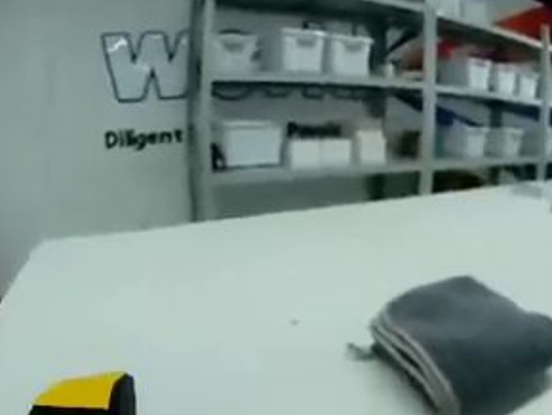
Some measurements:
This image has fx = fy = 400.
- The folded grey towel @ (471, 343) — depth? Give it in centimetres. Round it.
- 34 centimetres, roughly.
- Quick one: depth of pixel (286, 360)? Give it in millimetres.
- Looks like 455 millimetres.
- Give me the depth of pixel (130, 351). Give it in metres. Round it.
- 0.48 metres, roughly.
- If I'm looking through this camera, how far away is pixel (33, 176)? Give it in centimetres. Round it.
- About 224 centimetres.
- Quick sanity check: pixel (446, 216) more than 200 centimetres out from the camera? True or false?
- False
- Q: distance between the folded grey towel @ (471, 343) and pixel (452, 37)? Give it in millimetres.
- It's about 3352 millimetres.
